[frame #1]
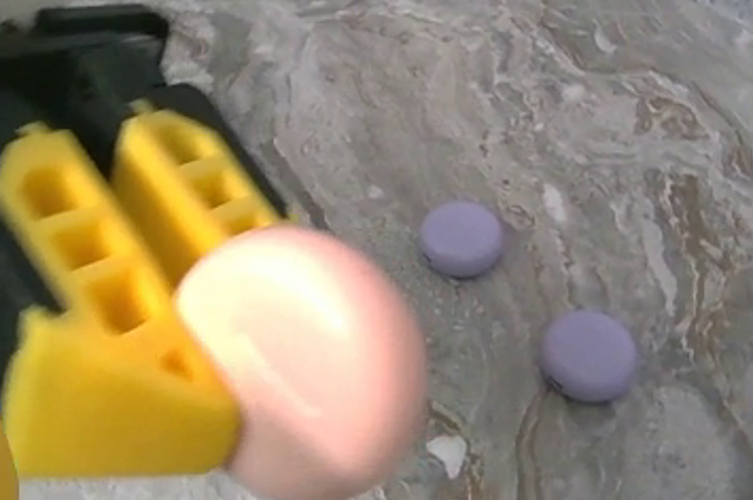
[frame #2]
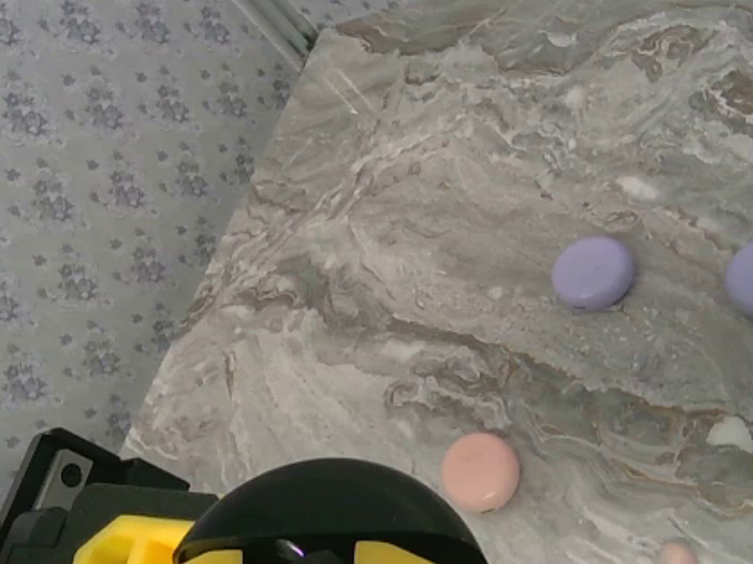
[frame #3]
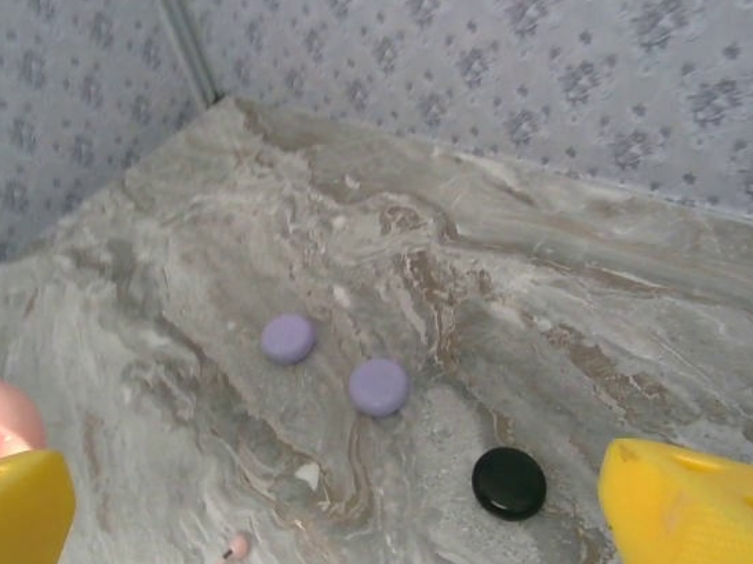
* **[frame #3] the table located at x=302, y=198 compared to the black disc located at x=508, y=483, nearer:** The black disc
